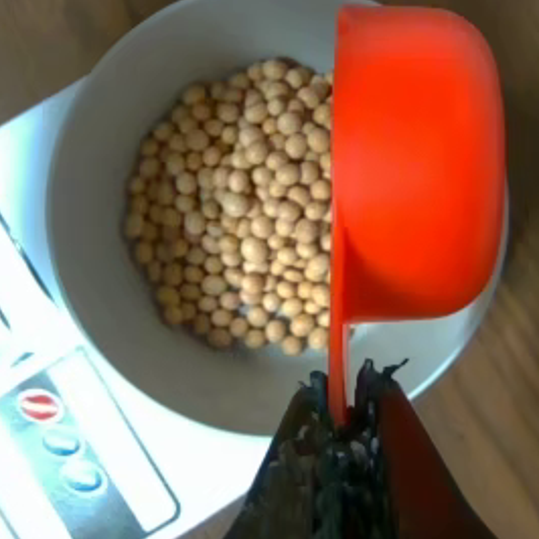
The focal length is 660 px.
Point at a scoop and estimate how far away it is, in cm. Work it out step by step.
Position in the image: (418, 130)
Edges: (332, 214), (502, 215)
Apparent span = √((502 − 332)² + (215 − 214)²) = 170 px
Real span ≈ 2.9 cm
Distance = focal length × real span ÷ apparent span = 660 × 2.9 ÷ 170 = 11.3 cm
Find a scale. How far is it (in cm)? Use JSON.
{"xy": [94, 473], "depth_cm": 22.3}
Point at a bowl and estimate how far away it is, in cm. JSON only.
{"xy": [250, 21], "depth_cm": 18.6}
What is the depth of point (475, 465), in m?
0.254
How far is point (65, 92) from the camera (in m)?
0.226
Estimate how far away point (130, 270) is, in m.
0.198
